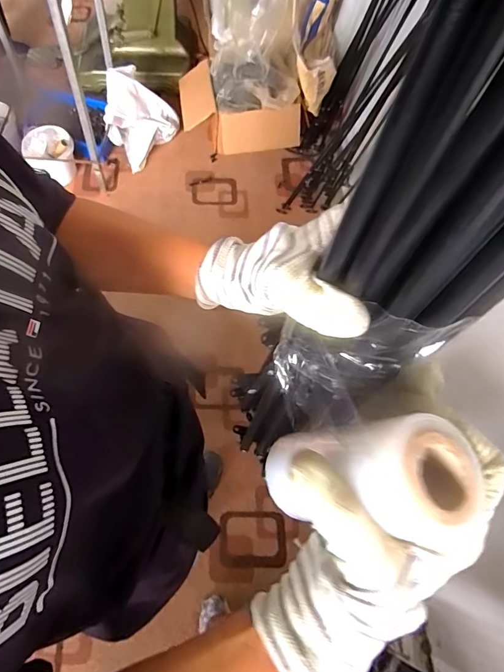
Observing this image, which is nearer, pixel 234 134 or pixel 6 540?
pixel 6 540

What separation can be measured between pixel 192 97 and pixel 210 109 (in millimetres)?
89

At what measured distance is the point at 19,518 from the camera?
0.15 metres

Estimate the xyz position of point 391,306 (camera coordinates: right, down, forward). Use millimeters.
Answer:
(57, -15, 189)

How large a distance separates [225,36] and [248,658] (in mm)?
1778

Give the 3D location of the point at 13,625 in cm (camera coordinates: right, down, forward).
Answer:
(-9.5, 11.1, 15.8)

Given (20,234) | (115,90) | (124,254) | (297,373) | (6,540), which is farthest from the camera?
(115,90)

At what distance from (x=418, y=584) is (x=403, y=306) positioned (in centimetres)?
11.7

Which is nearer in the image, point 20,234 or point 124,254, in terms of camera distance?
point 20,234

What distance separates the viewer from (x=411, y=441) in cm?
18.7

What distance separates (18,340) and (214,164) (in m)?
1.65

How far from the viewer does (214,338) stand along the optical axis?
150.0 cm

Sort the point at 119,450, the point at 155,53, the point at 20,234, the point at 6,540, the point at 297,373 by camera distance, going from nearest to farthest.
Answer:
the point at 6,540
the point at 20,234
the point at 119,450
the point at 297,373
the point at 155,53

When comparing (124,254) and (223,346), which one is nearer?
(124,254)

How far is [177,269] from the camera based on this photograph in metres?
0.28

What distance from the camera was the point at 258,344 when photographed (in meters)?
1.51

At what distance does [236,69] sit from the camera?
4.652 ft

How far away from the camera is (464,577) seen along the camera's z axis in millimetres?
1014

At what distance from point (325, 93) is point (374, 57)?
175 mm

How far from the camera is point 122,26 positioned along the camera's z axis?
61.57 inches

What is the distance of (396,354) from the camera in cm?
21.1

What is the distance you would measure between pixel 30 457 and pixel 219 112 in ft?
5.08

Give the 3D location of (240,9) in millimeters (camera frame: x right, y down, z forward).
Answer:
(-50, -1152, 1347)
